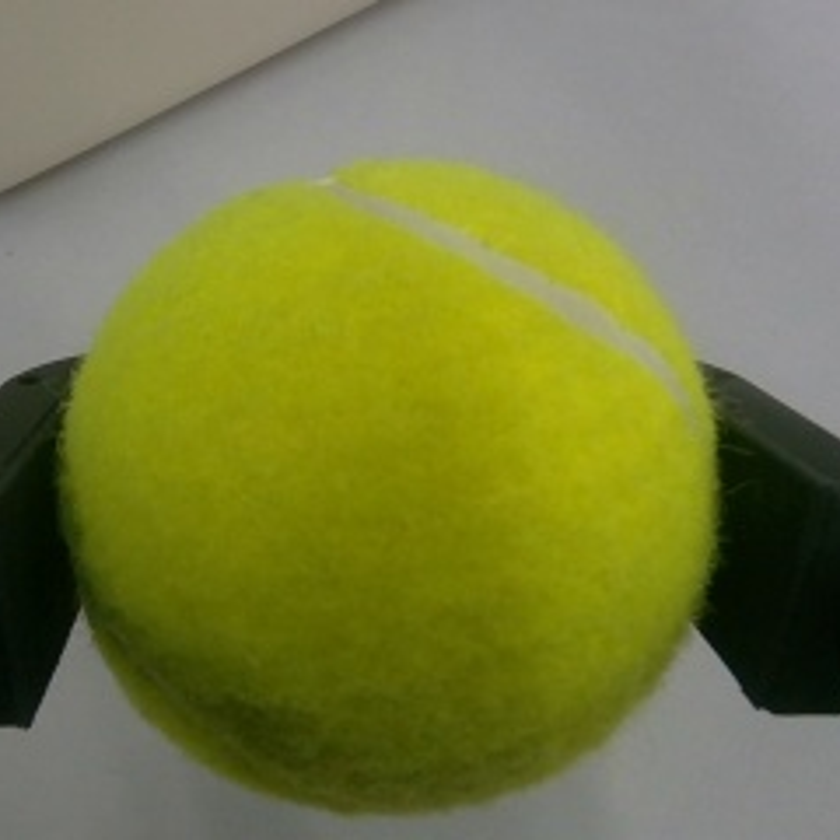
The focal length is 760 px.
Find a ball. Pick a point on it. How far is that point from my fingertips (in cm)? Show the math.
Where the fingertips would meet: pixel (370, 463), depth ≈ 11.2 cm
Ball: pixel (386, 449), depth ≈ 6.4 cm
Ahead = object depth - fingertip depth = 6.4 - 11.2 = -4.8 cm
Right of the fingertips ≈ -0.2 cm
Down from the fingertips ≈ -0.4 cm
Straight-line distance = √(ahead² + right² + down²) = √((-4.8)² + (-0.2)² + (-0.4)²) = 4.8 cm
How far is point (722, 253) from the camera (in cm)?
17.9
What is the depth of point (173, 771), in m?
0.164
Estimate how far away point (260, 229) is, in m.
0.075
